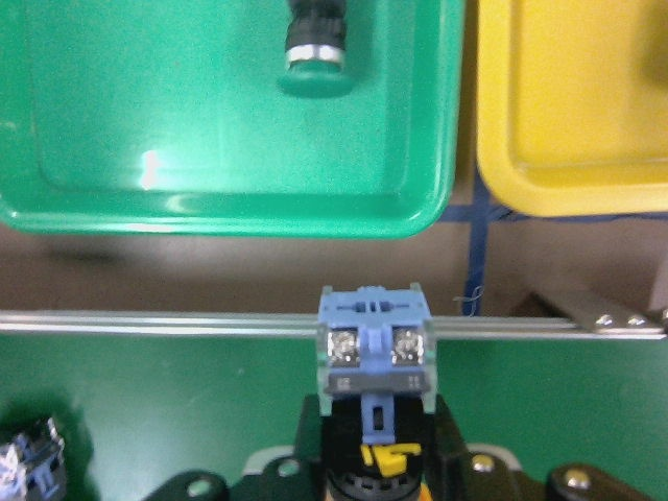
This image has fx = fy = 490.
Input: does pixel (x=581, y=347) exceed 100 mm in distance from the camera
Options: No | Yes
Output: Yes
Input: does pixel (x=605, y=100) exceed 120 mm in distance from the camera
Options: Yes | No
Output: Yes
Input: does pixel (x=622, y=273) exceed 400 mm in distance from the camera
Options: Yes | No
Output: No
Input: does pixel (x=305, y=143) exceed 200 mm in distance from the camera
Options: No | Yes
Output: Yes
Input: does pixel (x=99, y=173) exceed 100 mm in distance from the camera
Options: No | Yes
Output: Yes
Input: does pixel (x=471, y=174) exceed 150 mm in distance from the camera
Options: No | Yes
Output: Yes
